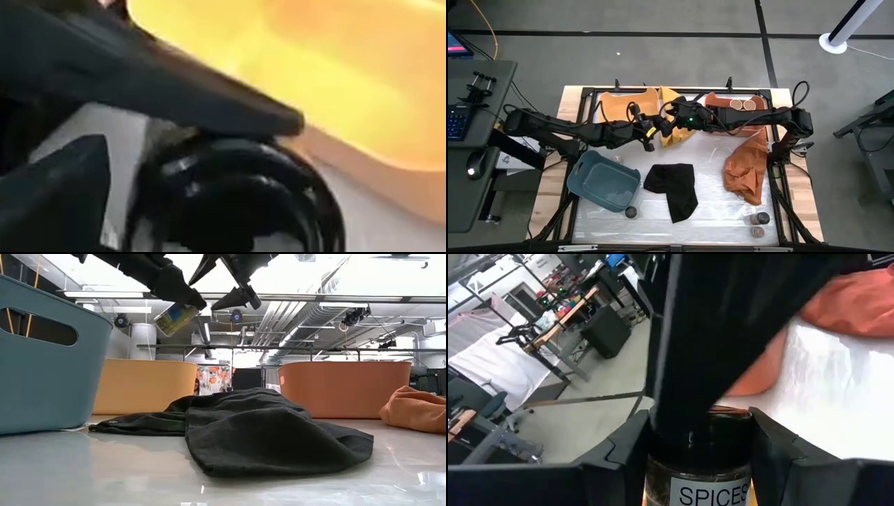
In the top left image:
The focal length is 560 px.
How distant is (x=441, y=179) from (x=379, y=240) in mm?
90

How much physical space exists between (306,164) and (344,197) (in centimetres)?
27.6

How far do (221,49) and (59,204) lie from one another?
39.6 cm

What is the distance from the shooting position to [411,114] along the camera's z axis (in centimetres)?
38.4

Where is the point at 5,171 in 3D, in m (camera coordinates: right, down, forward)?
(-0.059, 0.012, 0.157)

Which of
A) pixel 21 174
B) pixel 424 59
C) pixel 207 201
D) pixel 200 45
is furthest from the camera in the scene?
pixel 200 45

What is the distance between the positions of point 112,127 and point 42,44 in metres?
0.398

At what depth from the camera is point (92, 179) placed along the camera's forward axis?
0.326ft

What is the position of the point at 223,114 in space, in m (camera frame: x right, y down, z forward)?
(0.000, -0.003, 0.111)

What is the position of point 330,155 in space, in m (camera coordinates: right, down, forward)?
(0.068, 0.018, 0.358)

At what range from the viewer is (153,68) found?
0.368ft

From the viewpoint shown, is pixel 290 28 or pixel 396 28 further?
pixel 290 28

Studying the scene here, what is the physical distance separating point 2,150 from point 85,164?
69 millimetres

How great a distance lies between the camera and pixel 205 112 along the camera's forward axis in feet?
0.366

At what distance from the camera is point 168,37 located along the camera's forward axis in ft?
1.410

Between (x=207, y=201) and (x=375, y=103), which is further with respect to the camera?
(x=375, y=103)

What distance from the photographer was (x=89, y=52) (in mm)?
112

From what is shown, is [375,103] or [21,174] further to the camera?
[375,103]

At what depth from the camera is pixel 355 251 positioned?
357mm

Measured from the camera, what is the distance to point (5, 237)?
72mm

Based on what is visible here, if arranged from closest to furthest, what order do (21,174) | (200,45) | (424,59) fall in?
(21,174)
(424,59)
(200,45)

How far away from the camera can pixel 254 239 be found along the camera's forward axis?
0.376 ft

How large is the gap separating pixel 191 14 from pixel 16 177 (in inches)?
14.42
